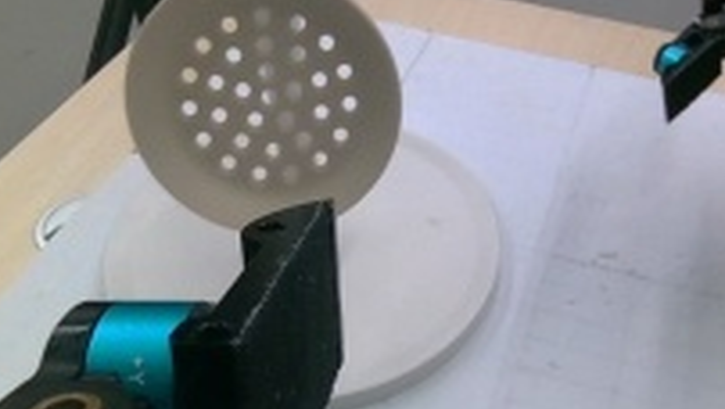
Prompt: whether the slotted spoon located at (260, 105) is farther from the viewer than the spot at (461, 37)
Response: No.

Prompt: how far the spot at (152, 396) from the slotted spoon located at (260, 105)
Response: 0.261 meters.

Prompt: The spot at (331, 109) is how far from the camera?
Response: 0.329 meters.

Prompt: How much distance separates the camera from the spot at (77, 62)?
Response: 1.679 meters.

